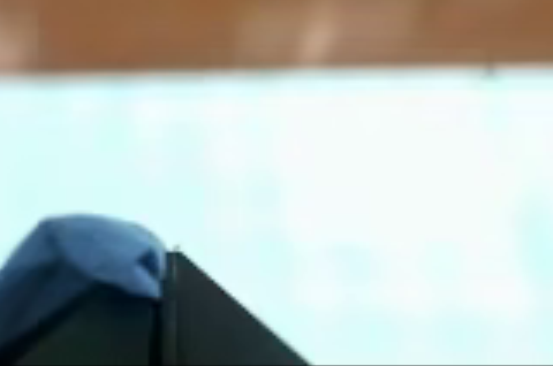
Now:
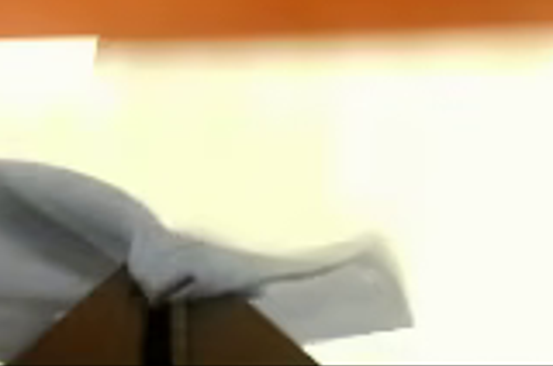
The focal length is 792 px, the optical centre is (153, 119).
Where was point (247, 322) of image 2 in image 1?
on the gripper
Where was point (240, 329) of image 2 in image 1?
on the gripper
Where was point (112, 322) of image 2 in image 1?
on the gripper
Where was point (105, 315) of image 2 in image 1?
on the gripper
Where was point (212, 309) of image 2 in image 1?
on the gripper
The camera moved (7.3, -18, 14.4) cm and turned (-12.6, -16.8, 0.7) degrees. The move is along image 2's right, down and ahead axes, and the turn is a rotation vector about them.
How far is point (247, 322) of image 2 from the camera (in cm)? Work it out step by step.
Same point in image 1: it moves with the camera, so can't triangulate
Depth by eye ≈ 15.0 cm
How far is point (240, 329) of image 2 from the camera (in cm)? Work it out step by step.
Same point in image 1: it moves with the camera, so can't triangulate
Depth by eye ≈ 14.6 cm
